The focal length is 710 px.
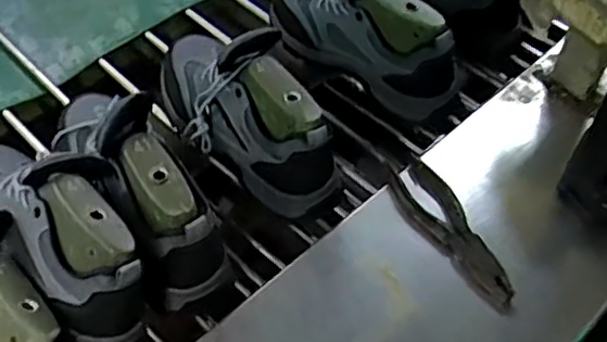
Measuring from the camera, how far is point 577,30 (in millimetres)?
758

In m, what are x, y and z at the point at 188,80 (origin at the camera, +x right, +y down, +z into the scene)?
(-0.132, -0.103, 0.809)

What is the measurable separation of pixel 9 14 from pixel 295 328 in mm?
654

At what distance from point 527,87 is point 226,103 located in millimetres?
374

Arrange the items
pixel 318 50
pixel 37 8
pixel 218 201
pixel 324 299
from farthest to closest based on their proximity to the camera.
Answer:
pixel 218 201
pixel 37 8
pixel 318 50
pixel 324 299

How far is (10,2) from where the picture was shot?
1037 millimetres

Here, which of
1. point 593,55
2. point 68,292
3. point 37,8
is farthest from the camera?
point 37,8

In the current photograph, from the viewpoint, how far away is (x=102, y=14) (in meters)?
1.00

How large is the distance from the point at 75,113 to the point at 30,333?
299 millimetres

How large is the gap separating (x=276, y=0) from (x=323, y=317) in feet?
1.53

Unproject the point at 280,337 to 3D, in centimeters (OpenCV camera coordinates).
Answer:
(-2.2, 16.0, 67.7)

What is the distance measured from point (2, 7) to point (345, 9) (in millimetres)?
519

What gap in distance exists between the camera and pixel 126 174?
65.5 cm

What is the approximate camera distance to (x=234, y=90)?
0.74m

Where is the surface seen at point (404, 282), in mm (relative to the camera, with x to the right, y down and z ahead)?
(97, 108, 680)

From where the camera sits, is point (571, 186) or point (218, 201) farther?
point (218, 201)

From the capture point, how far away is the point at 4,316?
58.1 centimetres

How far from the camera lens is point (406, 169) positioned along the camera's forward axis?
76.3 centimetres

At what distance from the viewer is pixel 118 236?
1.944ft

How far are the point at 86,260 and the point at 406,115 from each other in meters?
0.45

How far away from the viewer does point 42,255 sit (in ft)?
2.00

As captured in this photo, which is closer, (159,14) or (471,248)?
(471,248)
